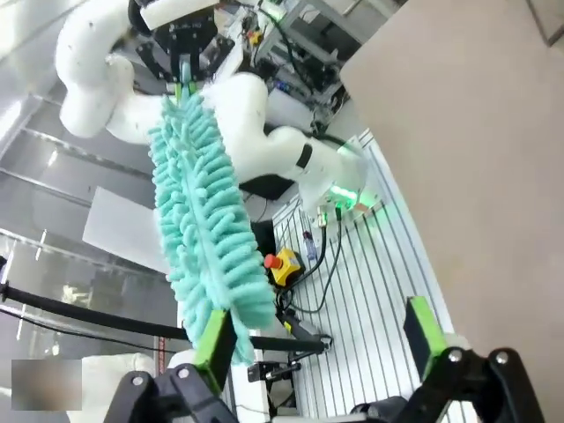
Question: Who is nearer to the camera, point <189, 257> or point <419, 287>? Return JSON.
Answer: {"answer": "point <189, 257>"}

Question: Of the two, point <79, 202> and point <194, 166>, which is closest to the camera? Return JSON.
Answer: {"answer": "point <194, 166>"}

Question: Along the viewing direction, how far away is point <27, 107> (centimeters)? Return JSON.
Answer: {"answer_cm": 273.9}

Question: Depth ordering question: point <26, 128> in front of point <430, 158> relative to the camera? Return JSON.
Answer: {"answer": false}

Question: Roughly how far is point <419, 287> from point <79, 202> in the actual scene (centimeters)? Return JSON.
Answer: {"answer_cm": 325.9}

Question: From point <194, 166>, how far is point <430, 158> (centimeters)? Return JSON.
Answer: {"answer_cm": 37.0}

